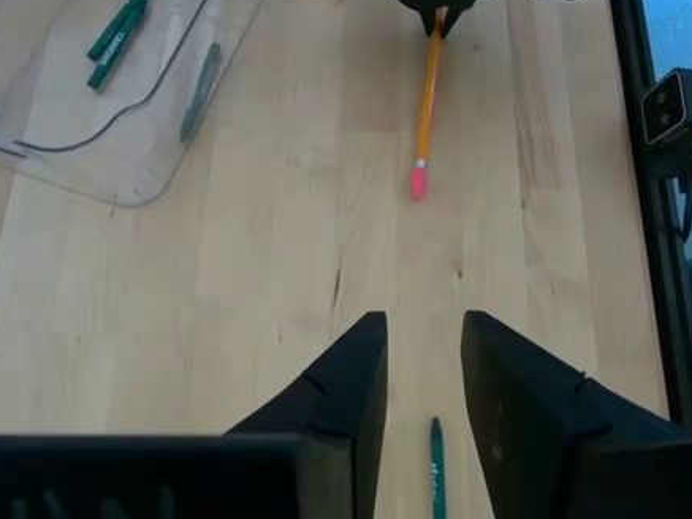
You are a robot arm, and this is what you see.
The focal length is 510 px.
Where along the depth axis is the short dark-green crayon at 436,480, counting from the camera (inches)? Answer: The camera is 12.9 in from the short dark-green crayon at 436,480.
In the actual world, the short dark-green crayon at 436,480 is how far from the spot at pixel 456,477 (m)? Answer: Best guess: 0.014 m.
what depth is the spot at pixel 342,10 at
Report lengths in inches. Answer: It's about 17.1 in away.
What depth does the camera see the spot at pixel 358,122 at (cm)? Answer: The camera is 40.3 cm from the spot at pixel 358,122.
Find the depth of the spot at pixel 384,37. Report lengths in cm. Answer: Depth: 42.7 cm.
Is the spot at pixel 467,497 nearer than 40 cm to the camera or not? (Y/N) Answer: Y
